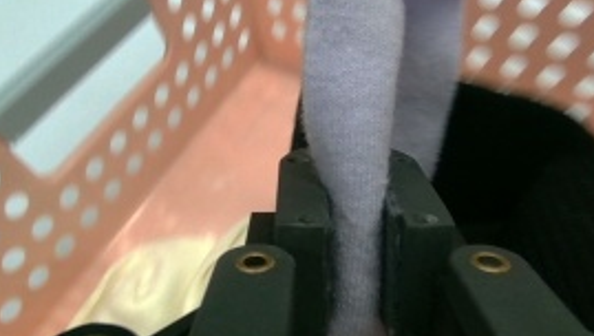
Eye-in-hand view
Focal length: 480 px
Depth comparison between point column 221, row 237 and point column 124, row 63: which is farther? Point column 124, row 63
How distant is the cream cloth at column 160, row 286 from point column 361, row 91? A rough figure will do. 0.14 m
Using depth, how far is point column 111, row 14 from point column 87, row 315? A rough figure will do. 0.12 m
